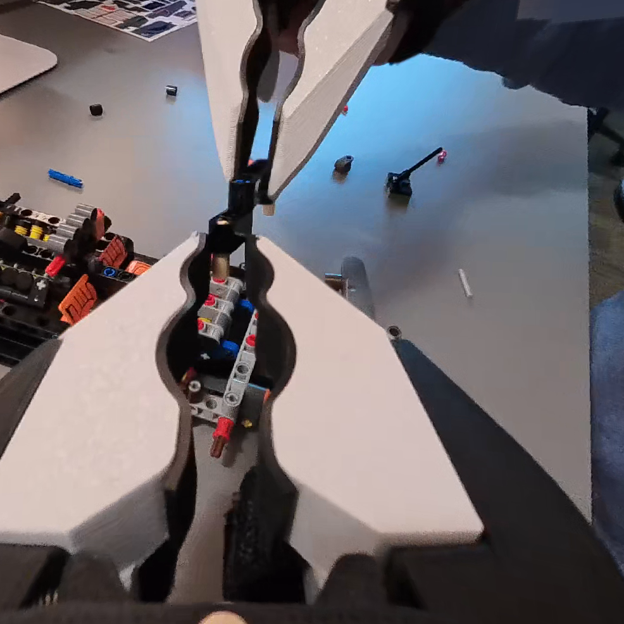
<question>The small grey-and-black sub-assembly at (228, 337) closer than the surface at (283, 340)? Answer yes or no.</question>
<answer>no</answer>
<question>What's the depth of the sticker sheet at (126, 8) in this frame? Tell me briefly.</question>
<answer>Looks like 549 mm.</answer>
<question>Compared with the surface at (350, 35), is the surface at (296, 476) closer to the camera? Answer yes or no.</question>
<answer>yes</answer>
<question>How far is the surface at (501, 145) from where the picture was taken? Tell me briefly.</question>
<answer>Around 493 mm.</answer>
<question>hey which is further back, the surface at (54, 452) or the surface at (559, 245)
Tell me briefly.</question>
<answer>It would be the surface at (559, 245).</answer>
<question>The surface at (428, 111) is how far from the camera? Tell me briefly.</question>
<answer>The depth is 511 mm.</answer>
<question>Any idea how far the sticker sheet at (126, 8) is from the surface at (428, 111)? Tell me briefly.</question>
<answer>Roughly 362 mm.</answer>
